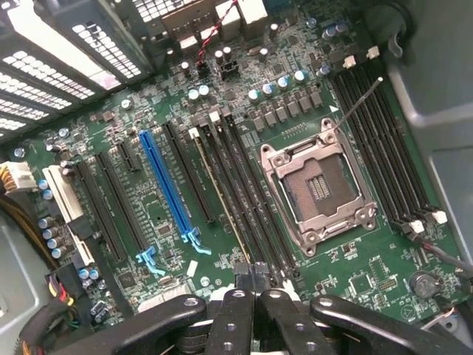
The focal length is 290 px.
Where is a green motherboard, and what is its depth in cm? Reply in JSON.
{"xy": [365, 264], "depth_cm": 25.0}
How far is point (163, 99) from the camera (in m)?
0.24
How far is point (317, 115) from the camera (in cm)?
24.6
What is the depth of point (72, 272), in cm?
24.4
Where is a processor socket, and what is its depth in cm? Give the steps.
Position in the image: (314, 177)
Endpoints: (299, 142), (339, 233)
Span in the image = sqrt((339 - 299)^2 + (233 - 142)^2) = 99 px
Actual span ≈ 8.4 cm
Distance from the camera = focal length * actual span / span in the image = 290 * 8.4 / 99 = 24.6 cm
